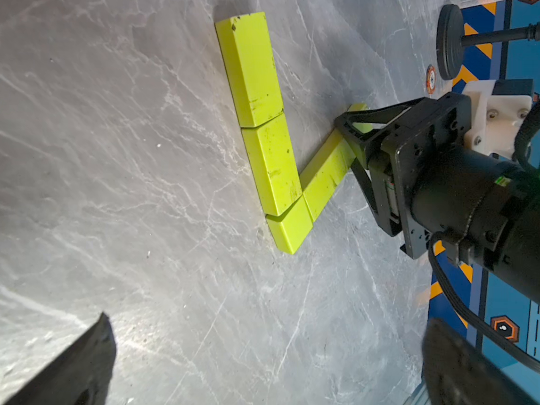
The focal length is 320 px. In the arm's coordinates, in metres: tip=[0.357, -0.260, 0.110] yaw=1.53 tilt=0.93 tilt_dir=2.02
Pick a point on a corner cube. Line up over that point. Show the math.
Corner cube: at (290, 229)
Going straight down, the gripper lands at: (128, 257)
Gap right in the image ≈ 0.109 m
Gap up in the image ≈ -0.009 m, after correcting for the viewing angle (in raw pixels, the point is above the landing spot)
Image right, in the arm's axes = (cos(yaw), sin(yaw)) = (cos(1.53), sin(1.53)) = (0.041, 0.999)
Image up, in the arm's axes = (-sin(yaw), cos(yaw)) = (-0.999, 0.041)
Move = gap right · image right + gap up · image up = 0.109 · (0.041, 0.999) + (-0.009) · (-0.999, 0.041) = (0.013, 0.109) m
New position = tip + move = (0.357, -0.260) + (0.013, 0.109) = (0.370, -0.151) m
Distance to move = √(0.013² + 0.109²) = 0.110 m
Lined up before the move (within 0.02 m)? 0.110 ≥ 0.02, so no
